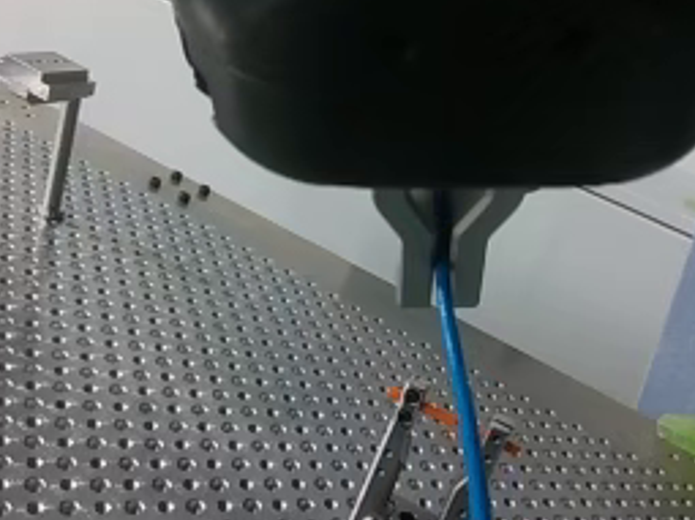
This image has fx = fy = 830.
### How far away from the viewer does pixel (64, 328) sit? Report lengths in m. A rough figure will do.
From the viewpoint of this photo, pixel (64, 328) is 0.49 meters away.

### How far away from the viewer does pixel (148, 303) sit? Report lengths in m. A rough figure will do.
From the viewpoint of this photo, pixel (148, 303) is 0.54 meters away.

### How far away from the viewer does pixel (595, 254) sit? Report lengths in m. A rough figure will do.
From the viewpoint of this photo, pixel (595, 254) is 1.04 meters away.

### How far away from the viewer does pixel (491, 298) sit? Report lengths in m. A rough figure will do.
From the viewpoint of this photo, pixel (491, 298) is 1.12 meters away.

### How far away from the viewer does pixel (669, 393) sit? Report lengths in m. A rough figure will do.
From the viewpoint of this photo, pixel (669, 393) is 0.72 meters away.

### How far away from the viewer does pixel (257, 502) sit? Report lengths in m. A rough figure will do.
From the viewpoint of this photo, pixel (257, 502) is 0.41 meters away.

